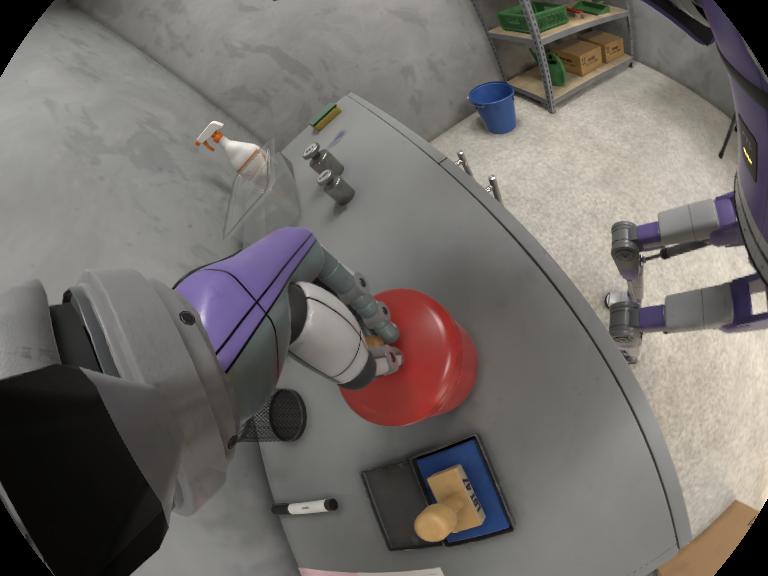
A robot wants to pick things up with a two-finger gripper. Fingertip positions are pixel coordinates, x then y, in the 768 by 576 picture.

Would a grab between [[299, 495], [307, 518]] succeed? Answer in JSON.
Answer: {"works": true}

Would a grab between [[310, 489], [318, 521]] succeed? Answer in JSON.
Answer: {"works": true}

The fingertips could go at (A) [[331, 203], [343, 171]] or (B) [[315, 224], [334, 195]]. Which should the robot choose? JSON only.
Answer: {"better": "A", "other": "finger_hits_object"}

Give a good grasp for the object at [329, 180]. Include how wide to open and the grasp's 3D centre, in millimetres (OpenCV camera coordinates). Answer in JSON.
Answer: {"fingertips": [[324, 199], [347, 174]], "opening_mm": 58, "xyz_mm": [-82, -172, 422]}

